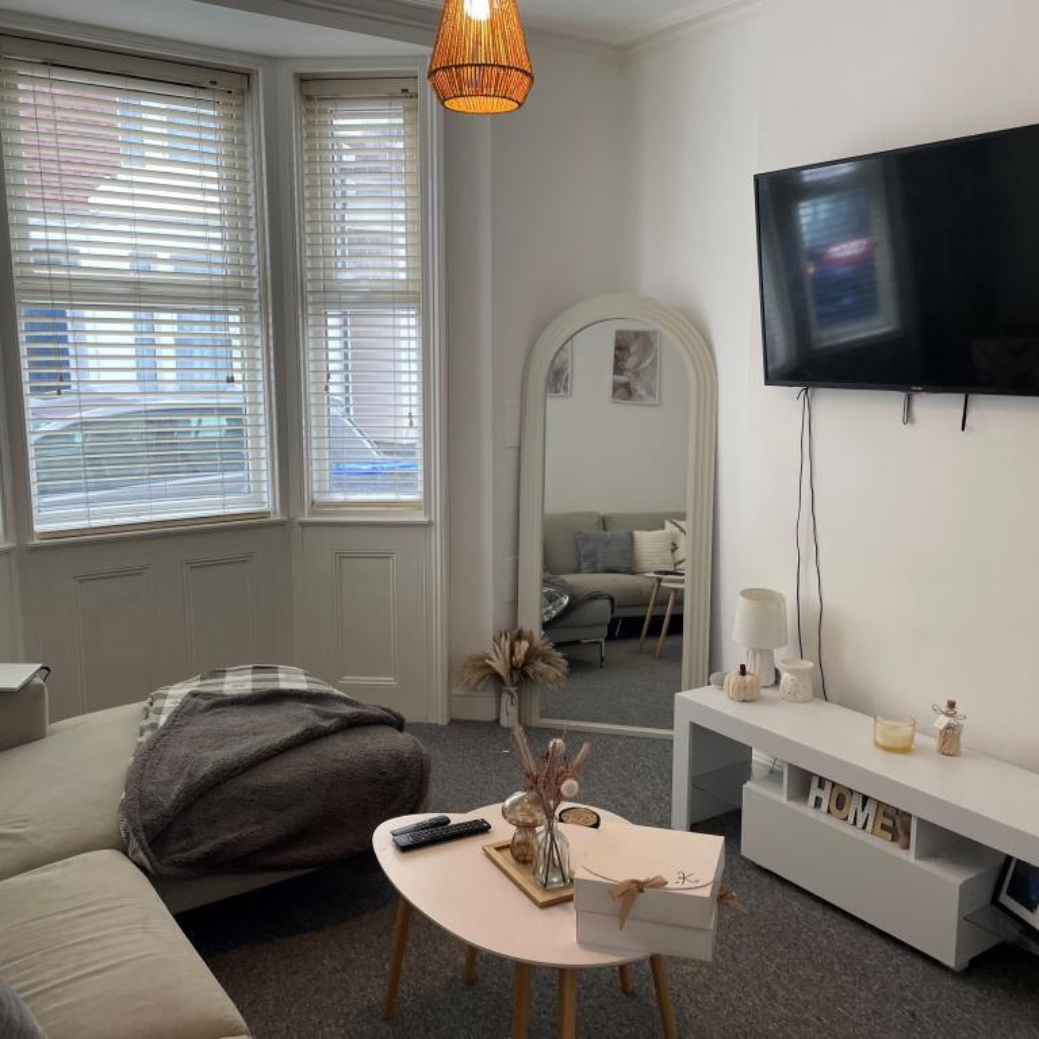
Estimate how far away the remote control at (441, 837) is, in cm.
233.0
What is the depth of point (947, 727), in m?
2.748
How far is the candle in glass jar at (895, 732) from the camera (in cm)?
277.9
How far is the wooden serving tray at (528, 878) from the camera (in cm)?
214.5
